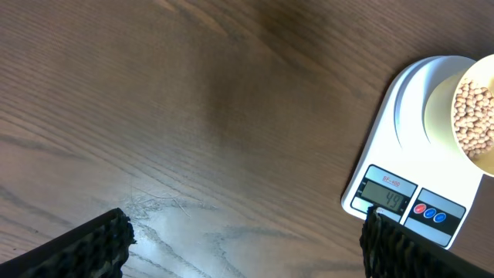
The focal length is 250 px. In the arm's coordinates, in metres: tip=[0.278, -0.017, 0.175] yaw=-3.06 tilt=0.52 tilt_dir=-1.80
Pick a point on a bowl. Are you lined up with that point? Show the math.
Bowl: pixel (440, 106)
Where the gripper would land: (219, 176)
Gap right in the picture: about 0.208 m
Gap up in the picture: about 0.072 m
Picture right, in the arm's axes = (cos(yaw), sin(yaw)) = (cos(-3.06), sin(-3.06)) = (-0.997, -0.082)
Picture up, in the arm's axes = (-sin(yaw), cos(yaw)) = (0.082, -0.997)
Move = gap right * picture right + gap up * picture up = 0.208 * (-0.997, -0.082) + 0.072 * (0.082, -0.997) = (-0.201, -0.089) m
Target = tip + move = (0.278, -0.017) + (-0.201, -0.089) = (0.077, -0.106) m
Length of the move = sqrt((-0.201)^2 + (-0.089)^2) = 0.220 m
Lined up (within 0.02 m)? 0.220 >= 0.02, so no
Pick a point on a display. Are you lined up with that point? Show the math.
Display: pixel (383, 196)
Where the gripper would land: (219, 176)
Gap right in the picture: about 0.185 m
Gap up in the picture: about -0.023 m
Picture right, in the arm's axes = (cos(yaw), sin(yaw)) = (cos(-3.06), sin(-3.06)) = (-0.997, -0.082)
Picture up, in the arm's axes = (-sin(yaw), cos(yaw)) = (0.082, -0.997)
Move = gap right * picture right + gap up * picture up = 0.185 * (-0.997, -0.082) + (-0.023) * (0.082, -0.997) = (-0.186, 0.008) m
Target = tip + move = (0.278, -0.017) + (-0.186, 0.008) = (0.092, -0.009) m
Length of the move = sqrt((-0.186)^2 + 0.008^2) = 0.186 m
Lined up (within 0.02 m)? 0.186 >= 0.02, so no
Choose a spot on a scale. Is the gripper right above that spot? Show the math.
Scale: pixel (412, 180)
Where the gripper would land: (219, 176)
Gap right in the picture: about 0.219 m
Gap up in the picture: about -0.004 m
Picture right, in the arm's axes = (cos(yaw), sin(yaw)) = (cos(-3.06), sin(-3.06)) = (-0.997, -0.082)
Picture up, in the arm's axes = (-sin(yaw), cos(yaw)) = (0.082, -0.997)
Move = gap right * picture right + gap up * picture up = 0.219 * (-0.997, -0.082) + (-0.004) * (0.082, -0.997) = (-0.219, -0.014) m
Target = tip + move = (0.278, -0.017) + (-0.219, -0.014) = (0.059, -0.031) m
Length of the move = sqrt((-0.219)^2 + (-0.014)^2) = 0.219 m
Lined up (within 0.02 m)? 0.219 >= 0.02, so no
